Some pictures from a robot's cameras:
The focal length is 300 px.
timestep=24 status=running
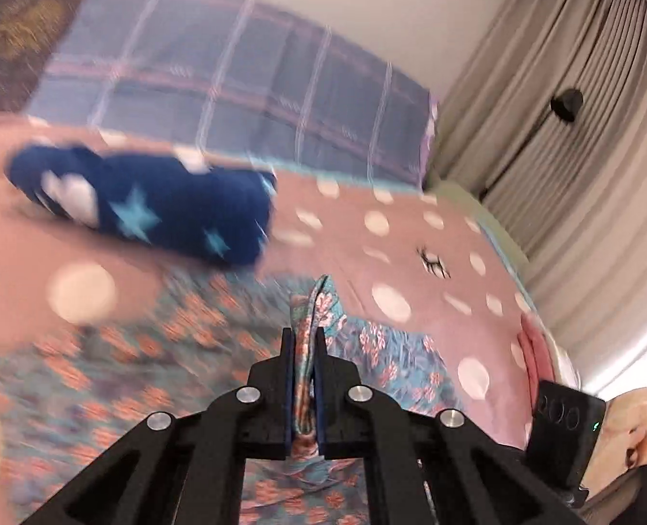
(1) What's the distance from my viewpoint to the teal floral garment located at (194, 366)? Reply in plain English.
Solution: The depth is 22.5 cm.
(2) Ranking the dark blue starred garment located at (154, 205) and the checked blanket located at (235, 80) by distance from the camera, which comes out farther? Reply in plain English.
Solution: The checked blanket is farther.
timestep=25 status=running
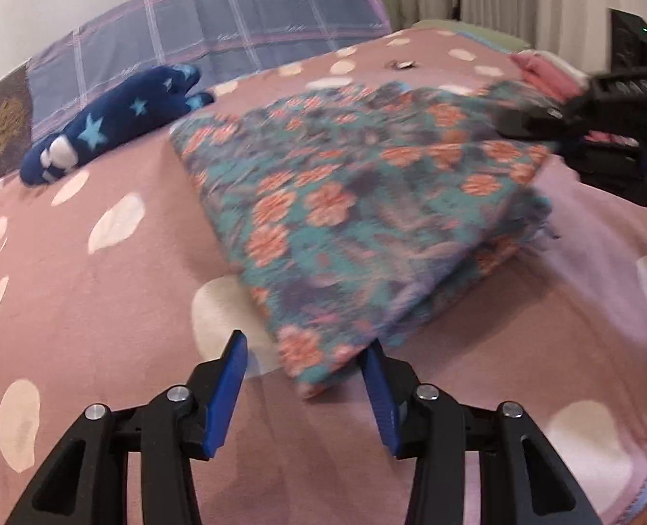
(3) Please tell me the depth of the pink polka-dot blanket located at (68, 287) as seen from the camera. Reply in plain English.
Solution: The camera is 15.5 cm from the pink polka-dot blanket located at (68, 287).
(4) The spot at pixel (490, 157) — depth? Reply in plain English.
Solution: It's 12.3 cm away.
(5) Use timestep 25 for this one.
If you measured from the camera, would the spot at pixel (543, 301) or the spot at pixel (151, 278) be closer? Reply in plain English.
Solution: The spot at pixel (543, 301), by the look of it.
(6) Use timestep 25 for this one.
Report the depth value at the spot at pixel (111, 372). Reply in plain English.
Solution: Around 11.2 cm.
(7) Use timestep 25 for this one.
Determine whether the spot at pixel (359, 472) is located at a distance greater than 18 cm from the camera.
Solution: Nope
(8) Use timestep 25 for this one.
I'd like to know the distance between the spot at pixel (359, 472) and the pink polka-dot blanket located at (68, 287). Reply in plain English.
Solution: It comes to 21.7 cm.
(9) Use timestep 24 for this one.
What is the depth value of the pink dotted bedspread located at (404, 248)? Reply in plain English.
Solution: 72.6 cm.
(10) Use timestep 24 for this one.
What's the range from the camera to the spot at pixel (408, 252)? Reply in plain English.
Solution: 72.0 cm from the camera.
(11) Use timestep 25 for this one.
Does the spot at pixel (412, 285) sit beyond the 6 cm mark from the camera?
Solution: Yep
